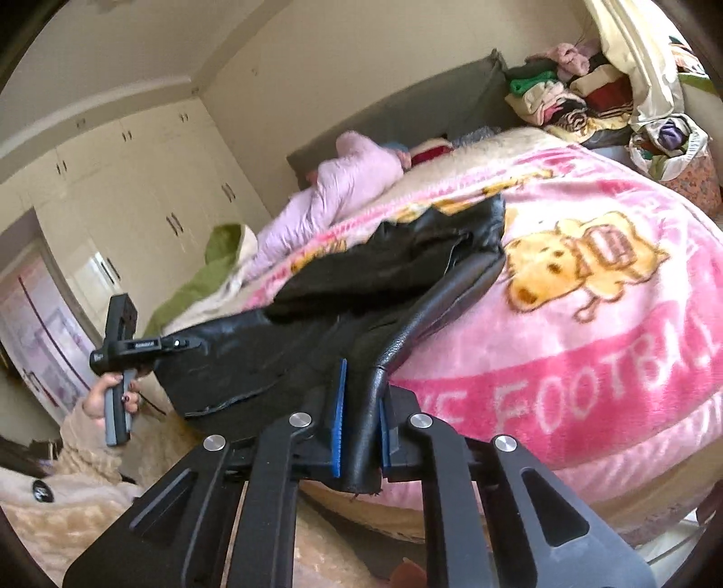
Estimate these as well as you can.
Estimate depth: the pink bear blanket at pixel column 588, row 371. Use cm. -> 15.1
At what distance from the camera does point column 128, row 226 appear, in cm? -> 173.7
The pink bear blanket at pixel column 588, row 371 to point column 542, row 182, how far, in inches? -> 16.8
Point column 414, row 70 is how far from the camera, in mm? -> 1714
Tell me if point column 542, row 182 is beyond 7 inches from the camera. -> yes
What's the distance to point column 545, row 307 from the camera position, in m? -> 0.222
